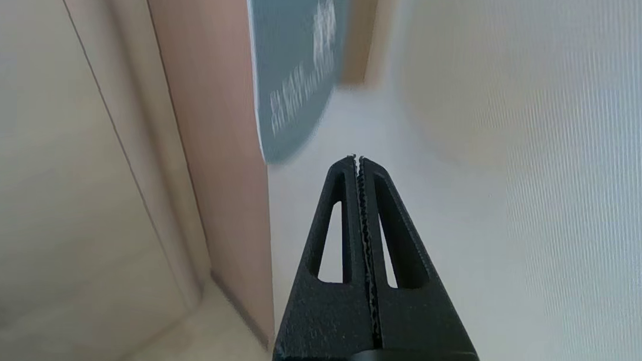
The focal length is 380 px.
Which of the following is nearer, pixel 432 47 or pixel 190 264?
pixel 432 47

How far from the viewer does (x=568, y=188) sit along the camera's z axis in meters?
0.16

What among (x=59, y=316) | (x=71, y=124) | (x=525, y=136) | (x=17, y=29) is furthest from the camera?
(x=59, y=316)

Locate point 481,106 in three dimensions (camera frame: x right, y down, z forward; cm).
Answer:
(7.5, -3.4, 17.7)

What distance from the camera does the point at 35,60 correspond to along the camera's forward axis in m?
0.45

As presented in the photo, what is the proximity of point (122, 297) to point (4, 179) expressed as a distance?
37.2 centimetres

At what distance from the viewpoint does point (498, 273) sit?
0.22 metres

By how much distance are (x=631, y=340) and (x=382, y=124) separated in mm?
166

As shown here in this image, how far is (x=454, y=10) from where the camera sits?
165mm

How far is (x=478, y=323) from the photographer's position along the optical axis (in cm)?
25.2

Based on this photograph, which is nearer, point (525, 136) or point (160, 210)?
point (525, 136)

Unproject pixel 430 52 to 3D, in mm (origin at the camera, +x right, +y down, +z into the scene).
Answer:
(53, -62, 185)

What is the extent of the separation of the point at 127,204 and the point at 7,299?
0.23 meters

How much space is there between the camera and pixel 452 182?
0.21 meters

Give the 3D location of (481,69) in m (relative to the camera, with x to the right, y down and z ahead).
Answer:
(0.071, -0.049, 0.168)

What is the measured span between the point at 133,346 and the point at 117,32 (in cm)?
73.4

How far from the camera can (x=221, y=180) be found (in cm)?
64.2

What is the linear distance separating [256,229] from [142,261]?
302mm

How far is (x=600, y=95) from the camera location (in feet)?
0.45

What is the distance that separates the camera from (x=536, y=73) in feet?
0.50

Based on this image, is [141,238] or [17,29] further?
[141,238]

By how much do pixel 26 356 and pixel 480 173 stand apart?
34.19 inches

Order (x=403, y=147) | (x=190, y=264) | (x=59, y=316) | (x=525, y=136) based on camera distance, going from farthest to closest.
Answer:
(x=190, y=264)
(x=59, y=316)
(x=403, y=147)
(x=525, y=136)
